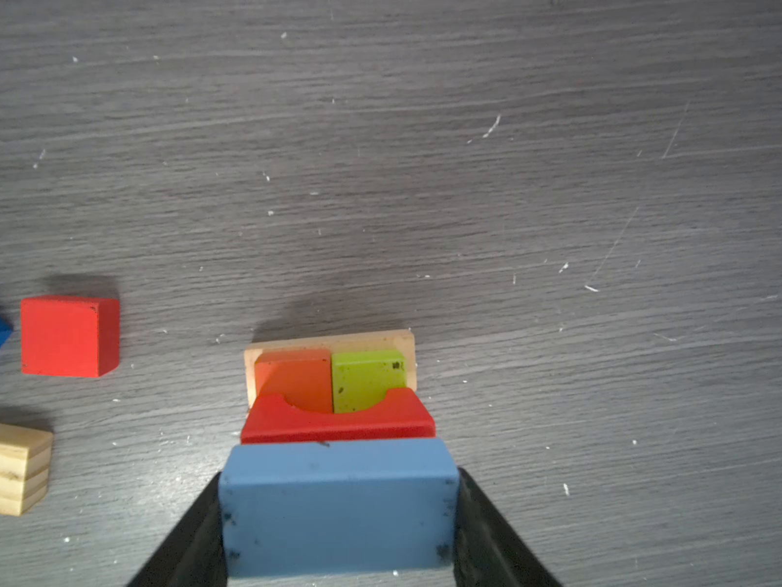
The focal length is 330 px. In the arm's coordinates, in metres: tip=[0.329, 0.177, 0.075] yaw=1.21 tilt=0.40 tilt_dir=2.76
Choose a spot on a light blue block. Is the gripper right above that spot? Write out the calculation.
Light blue block: at (337, 488)
Where the gripper would land: (345, 481)
Error right in the picture ≈ -0.001 m
Error up in the picture ≈ 0.012 m, ignoring height (the point only appears below the landing spot because of the viewpoint)
Picture right, in the arm's axes = (cos(yaw), sin(yaw)) = (cos(1.21), sin(1.21)) = (0.353, 0.936)
Picture up, in the arm's axes = (-sin(yaw), cos(yaw)) = (-0.936, 0.353)
Move = error right × picture right + error up × picture up = -0.001 × (0.353, 0.936) + 0.012 × (-0.936, 0.353) = (-0.012, 0.003) m
New position = tip + move = (0.329, 0.177) + (-0.012, 0.003) = (0.317, 0.180) m
Length of the move = √((-0.012)² + 0.003²) = 0.012 m
Lined up (within 0.02 m)? 0.012 < 0.02, so yes
